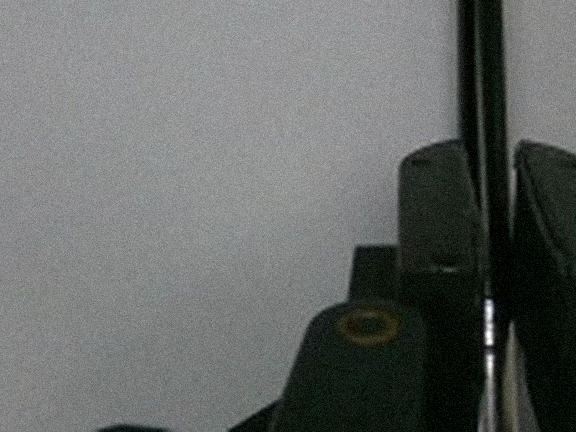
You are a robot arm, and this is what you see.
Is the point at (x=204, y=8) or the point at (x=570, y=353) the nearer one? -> The point at (x=570, y=353)
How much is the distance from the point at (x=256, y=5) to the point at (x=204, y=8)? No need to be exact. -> 9 mm
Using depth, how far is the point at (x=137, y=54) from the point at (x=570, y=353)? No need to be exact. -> 88 mm
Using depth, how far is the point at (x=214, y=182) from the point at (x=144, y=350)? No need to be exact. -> 26 mm
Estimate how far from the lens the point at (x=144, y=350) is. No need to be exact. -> 114 mm
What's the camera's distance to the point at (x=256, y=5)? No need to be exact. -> 129 mm
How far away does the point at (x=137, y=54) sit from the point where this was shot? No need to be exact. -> 129 mm
